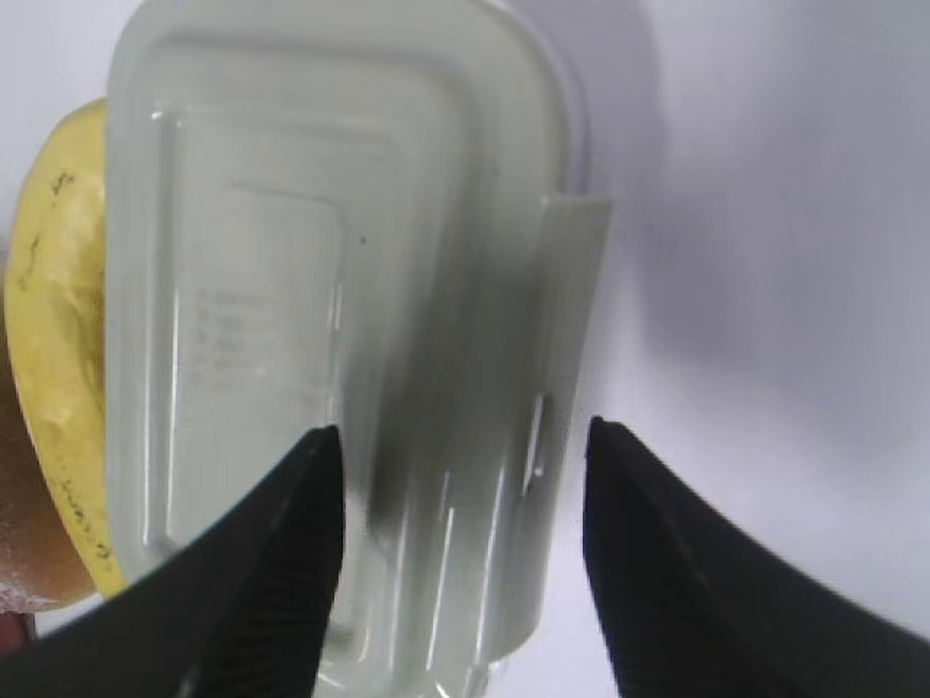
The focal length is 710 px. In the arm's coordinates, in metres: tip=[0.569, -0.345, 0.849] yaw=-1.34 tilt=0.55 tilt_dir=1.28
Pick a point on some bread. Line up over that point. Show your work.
Bread: at (44, 575)
Spot straight below the gripper: (461, 472)
Gap right in the image ≈ -0.158 m
Gap up in the image ≈ -0.070 m
Image right, in the arm's axes = (cos(yaw), sin(yaw)) = (cos(-1.34), sin(-1.34)) = (0.229, -0.973)
Image up, in the arm's axes = (-sin(yaw), cos(yaw)) = (0.973, 0.229)
Move = gap right * image right + gap up * image up = -0.158 * (0.229, -0.973) + (-0.070) * (0.973, 0.229) = (-0.104, 0.138) m
New position = tip + move = (0.569, -0.345) + (-0.104, 0.138) = (0.465, -0.207) m
Distance to move = sqrt((-0.104)^2 + 0.138^2) = 0.173 m
Lined up to begin with (within 0.02 m)? 0.173 >= 0.02, so no
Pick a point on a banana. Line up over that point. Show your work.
Banana: at (53, 282)
Spot straight below the gripper: (461, 472)
Gap right in the image ≈ -0.143 m
Gap up in the image ≈ 0.022 m
Image right, in the arm's axes = (cos(yaw), sin(yaw)) = (cos(-1.34), sin(-1.34)) = (0.229, -0.973)
Image up, in the arm's axes = (-sin(yaw), cos(yaw)) = (0.973, 0.229)
Move = gap right * image right + gap up * image up = -0.143 * (0.229, -0.973) + 0.022 * (0.973, 0.229) = (-0.011, 0.144) m
New position = tip + move = (0.569, -0.345) + (-0.011, 0.144) = (0.558, -0.201) m
Distance to move = sqrt((-0.011)^2 + 0.144^2) = 0.144 m
Lined up to begin with (within 0.02 m)? 0.144 >= 0.02, so no
